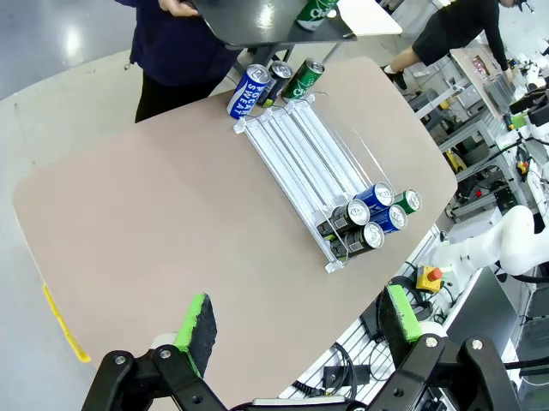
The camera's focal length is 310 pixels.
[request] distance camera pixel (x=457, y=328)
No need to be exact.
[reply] about 894 mm
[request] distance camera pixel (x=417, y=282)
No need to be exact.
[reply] about 910 mm
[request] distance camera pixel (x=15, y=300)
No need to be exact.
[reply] about 984 mm
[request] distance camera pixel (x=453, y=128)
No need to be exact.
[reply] about 2839 mm
